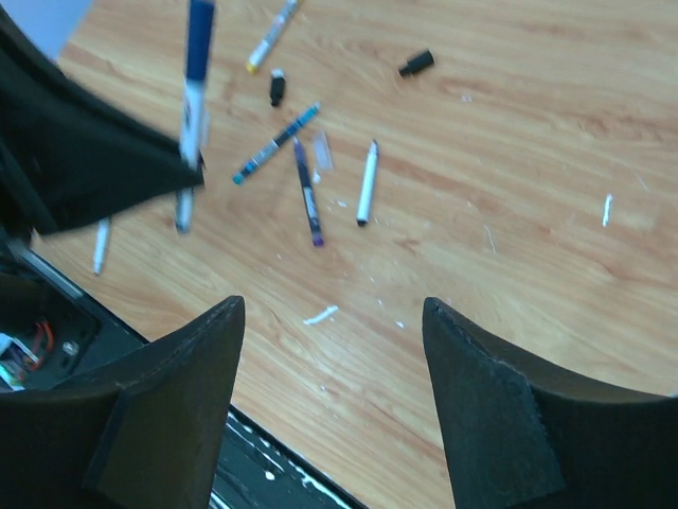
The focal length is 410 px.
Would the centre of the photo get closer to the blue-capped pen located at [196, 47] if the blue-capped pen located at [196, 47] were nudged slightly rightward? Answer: yes
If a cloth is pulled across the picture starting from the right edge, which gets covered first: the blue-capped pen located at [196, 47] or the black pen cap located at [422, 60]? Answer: the black pen cap
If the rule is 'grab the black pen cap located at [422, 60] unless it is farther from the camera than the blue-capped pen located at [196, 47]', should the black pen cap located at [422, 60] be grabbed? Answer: no
